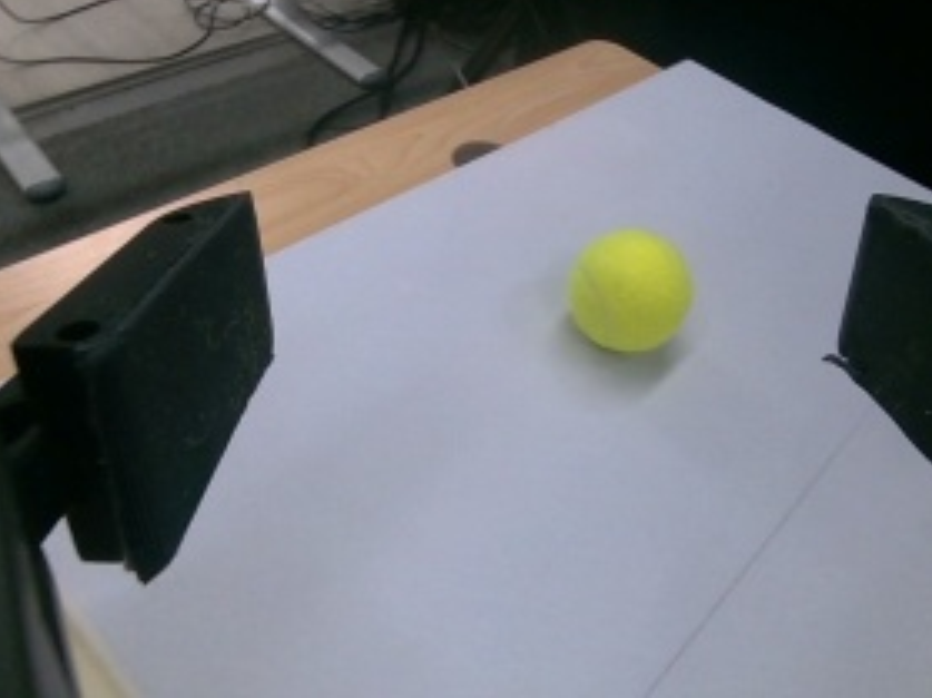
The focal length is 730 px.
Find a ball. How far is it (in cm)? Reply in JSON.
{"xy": [629, 288], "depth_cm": 36.9}
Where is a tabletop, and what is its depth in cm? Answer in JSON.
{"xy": [506, 532], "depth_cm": 32.4}
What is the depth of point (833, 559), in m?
0.339
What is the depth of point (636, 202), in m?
0.516
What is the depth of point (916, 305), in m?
0.090
